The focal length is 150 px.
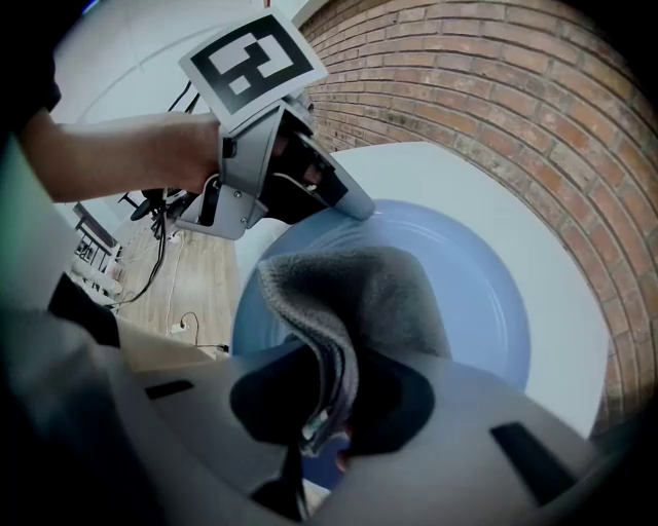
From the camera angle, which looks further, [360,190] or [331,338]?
[360,190]

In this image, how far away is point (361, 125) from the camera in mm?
651

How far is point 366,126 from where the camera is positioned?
0.624m

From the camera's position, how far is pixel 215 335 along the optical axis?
85.6 centimetres

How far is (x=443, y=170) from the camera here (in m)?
0.291

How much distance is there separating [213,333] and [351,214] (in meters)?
1.243

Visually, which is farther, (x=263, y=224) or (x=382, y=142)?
(x=382, y=142)

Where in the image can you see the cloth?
(361,298)

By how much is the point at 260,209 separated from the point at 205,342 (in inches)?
49.89

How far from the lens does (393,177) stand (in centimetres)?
26.9

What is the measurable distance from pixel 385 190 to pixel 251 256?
0.233 metres

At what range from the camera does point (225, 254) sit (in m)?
1.189

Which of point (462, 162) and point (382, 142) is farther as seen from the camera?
point (382, 142)

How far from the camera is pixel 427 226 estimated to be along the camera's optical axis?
0.158 m

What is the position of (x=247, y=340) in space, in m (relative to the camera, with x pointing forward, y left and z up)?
(0.109, 0.070, -0.065)

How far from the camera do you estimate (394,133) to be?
1.681 ft

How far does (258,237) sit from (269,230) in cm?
1.8

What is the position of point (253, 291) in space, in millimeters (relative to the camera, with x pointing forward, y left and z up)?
(121, 67, -26)

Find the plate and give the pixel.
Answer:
(484, 288)
